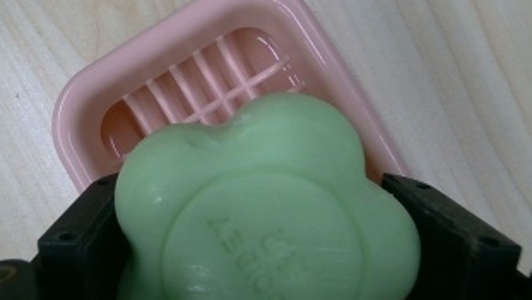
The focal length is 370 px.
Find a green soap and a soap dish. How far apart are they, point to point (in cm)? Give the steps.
Green soap: pixel (274, 242), depth ≈ 6.8 cm
Soap dish: pixel (242, 47), depth ≈ 12.0 cm
Gap across the image ≈ 5.3 cm
Depth gap = 12.0 - 6.8 = 5.2 cm
Distance = sqrt(gap across the image^2 + depth gap^2) = sqrt(5.3^2 + 5.2^2) = 7.4 cm
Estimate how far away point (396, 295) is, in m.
0.072
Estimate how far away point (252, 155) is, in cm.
6.9
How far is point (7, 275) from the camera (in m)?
0.063
